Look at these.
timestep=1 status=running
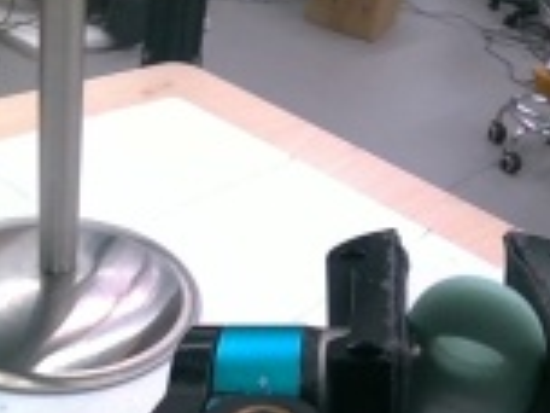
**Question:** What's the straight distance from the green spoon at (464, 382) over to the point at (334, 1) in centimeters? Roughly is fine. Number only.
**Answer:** 301

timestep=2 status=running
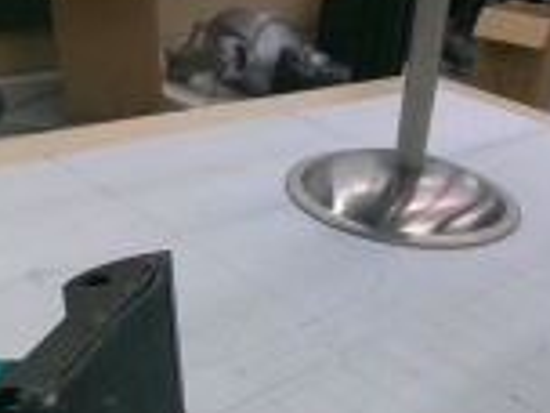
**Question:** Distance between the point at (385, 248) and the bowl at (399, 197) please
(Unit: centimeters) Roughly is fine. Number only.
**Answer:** 6

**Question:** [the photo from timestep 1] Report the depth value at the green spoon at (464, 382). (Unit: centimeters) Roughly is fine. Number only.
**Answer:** 9

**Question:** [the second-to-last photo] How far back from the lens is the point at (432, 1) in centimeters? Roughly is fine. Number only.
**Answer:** 374

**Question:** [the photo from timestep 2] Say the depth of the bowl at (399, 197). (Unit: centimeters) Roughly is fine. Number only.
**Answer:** 47

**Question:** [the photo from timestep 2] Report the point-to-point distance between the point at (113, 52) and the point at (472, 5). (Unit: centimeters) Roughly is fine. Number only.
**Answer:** 190

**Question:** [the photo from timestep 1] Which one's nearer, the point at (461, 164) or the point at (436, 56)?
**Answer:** point at (461, 164)

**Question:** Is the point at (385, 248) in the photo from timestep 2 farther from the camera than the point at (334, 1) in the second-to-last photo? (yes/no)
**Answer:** no

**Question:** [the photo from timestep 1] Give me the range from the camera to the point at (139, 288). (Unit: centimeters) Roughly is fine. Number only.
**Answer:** 44

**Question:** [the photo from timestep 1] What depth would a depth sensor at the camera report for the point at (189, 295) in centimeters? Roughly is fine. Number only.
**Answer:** 44

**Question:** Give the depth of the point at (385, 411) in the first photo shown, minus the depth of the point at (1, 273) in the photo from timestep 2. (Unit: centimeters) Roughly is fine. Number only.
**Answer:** -29

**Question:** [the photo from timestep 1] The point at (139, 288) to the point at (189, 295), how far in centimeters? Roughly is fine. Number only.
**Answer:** 3

